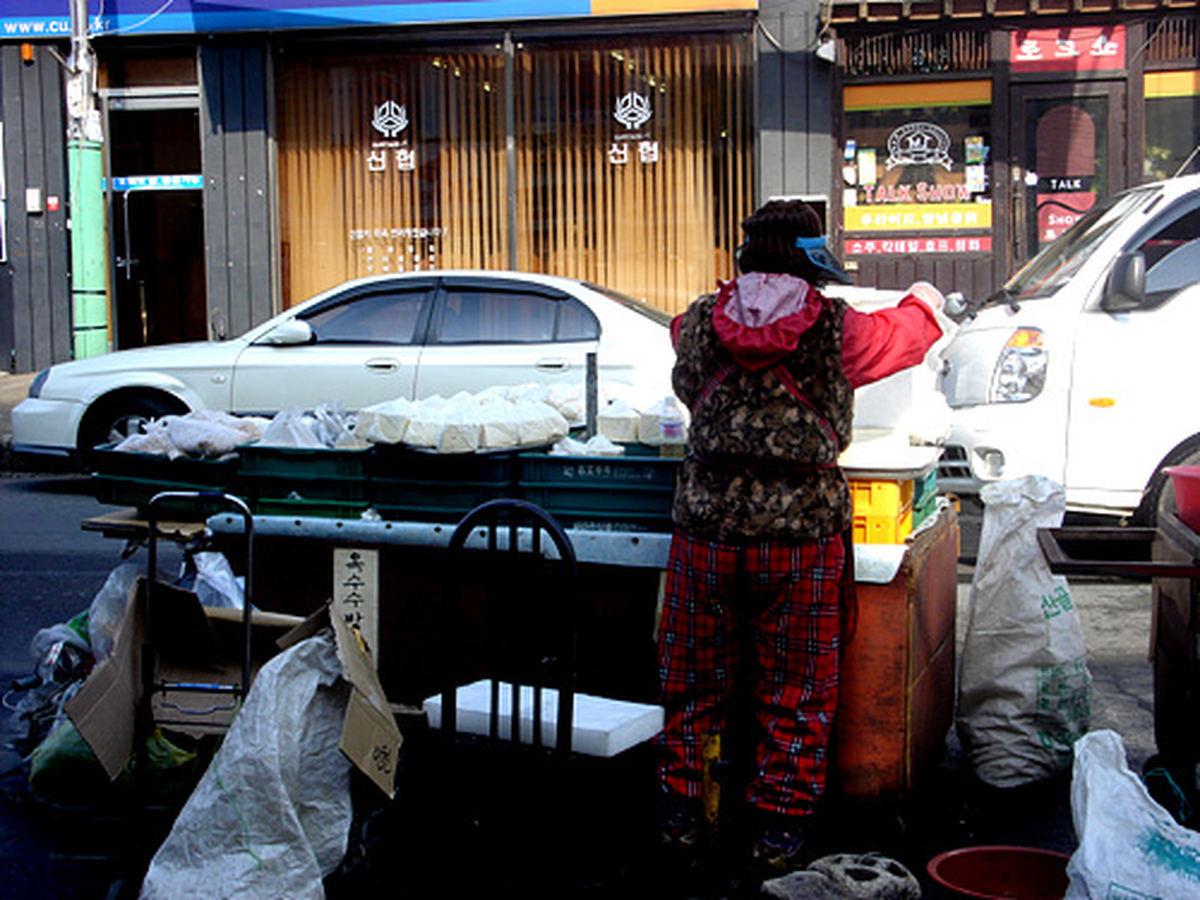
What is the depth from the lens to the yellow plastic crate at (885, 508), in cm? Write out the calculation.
Opposite edges: (881, 480), (881, 544)
True span parallel to the image plane ≈ 19.7 cm
Span in pixels = 544 - 480 = 64 px
Focal length ≈ 1400 px
Depth = focal length × true span / span in pixels = 1400 × 19.7 / 64 = 430.9 cm
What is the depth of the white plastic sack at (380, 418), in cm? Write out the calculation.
Opposite edges: (356, 420), (410, 420)
True span parallel to the image plane ≈ 17.7 cm
Span in pixels = 410 - 356 = 54 px
Depth = focal length × true span / span in pixels = 1400 × 17.7 / 54 = 458.9 cm
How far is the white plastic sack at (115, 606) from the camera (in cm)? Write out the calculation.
Opposite edges: (137, 564), (96, 662)
True span parallel to the image plane ≈ 35.9 cm
Span in pixels = √((137 - 96)² + (662 - 564)²) = 106 px
Depth = focal length × true span / span in pixels = 1400 × 35.9 / 106 = 474.2 cm
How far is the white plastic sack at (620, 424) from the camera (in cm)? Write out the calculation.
Opposite edges: (618, 400), (618, 443)
True span parallel to the image plane ≈ 14.9 cm
Span in pixels = 443 - 400 = 43 px
Depth = focal length × true span / span in pixels = 1400 × 14.9 / 43 = 485.1 cm
